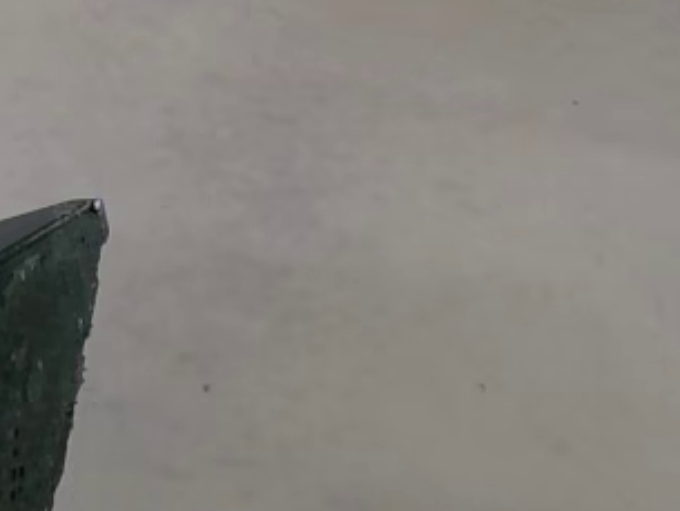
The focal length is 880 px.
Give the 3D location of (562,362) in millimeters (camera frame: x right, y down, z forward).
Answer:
(44, 21, 176)

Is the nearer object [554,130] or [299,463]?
[299,463]

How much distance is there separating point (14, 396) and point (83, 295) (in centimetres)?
2.2

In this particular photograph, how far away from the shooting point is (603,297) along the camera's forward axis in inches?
7.38

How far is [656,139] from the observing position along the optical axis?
0.748 ft

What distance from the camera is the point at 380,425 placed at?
0.166 m

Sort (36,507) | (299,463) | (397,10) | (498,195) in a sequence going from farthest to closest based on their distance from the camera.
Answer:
(397,10) → (498,195) → (299,463) → (36,507)

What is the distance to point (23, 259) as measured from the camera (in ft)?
0.257

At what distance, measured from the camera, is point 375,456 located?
161 mm

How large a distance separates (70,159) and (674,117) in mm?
160

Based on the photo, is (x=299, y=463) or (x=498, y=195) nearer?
(x=299, y=463)

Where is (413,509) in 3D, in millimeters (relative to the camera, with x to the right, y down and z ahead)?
(13, 43, 154)

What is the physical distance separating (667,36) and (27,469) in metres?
0.241

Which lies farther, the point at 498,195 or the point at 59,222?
the point at 498,195

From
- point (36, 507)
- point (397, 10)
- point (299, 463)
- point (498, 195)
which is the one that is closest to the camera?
point (36, 507)

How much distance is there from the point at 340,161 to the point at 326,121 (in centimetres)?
1.6

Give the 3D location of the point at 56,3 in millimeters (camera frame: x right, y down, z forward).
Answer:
(-86, -77, 261)

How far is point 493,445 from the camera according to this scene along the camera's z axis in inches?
6.42

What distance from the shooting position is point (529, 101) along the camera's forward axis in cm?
23.6

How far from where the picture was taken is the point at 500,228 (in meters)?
0.201

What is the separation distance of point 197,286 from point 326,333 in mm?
30

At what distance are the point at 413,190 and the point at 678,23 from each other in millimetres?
122

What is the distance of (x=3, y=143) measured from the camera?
217mm
